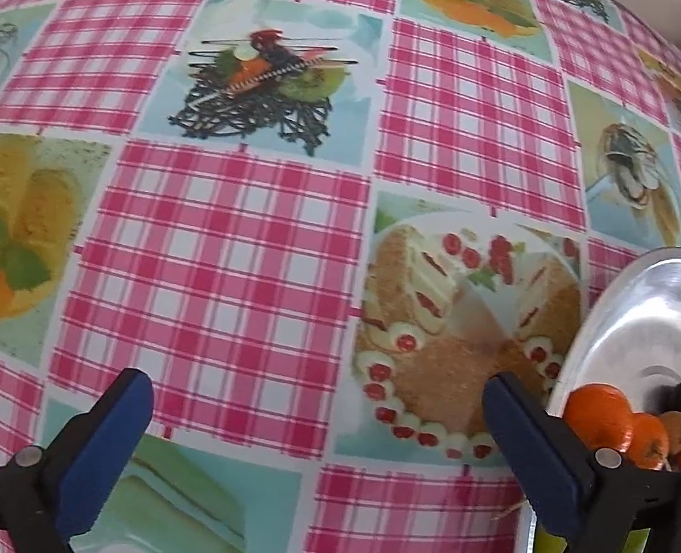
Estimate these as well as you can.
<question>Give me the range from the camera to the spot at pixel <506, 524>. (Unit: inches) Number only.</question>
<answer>5.7</answer>
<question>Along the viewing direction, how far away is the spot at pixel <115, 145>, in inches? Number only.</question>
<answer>6.6</answer>
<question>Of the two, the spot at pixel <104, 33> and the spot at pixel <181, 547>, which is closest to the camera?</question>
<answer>spot at pixel <181, 547></answer>
